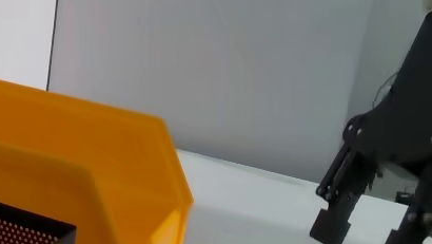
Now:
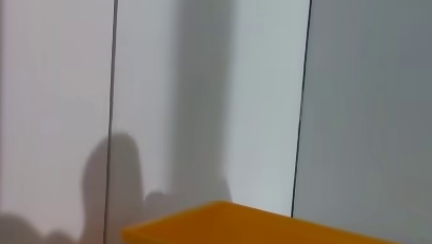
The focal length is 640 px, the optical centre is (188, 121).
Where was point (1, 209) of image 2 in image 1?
out of view
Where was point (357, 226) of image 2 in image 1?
[114, 105]
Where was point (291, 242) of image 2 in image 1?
[44, 116]
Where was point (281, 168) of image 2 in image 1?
[36, 42]
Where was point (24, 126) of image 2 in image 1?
out of view
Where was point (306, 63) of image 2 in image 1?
out of view
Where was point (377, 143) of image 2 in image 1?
[137, 19]
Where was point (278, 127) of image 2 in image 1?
out of view
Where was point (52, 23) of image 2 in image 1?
out of view
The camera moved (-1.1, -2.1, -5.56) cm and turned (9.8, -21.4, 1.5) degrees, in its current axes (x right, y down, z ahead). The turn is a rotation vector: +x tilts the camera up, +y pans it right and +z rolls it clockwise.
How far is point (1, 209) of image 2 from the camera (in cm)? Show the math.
In image 1: out of view, so can't triangulate
Estimated depth ≈ 50.9 cm
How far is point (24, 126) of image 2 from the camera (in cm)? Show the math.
In image 1: out of view, so can't triangulate
Estimated depth ≈ 51.6 cm
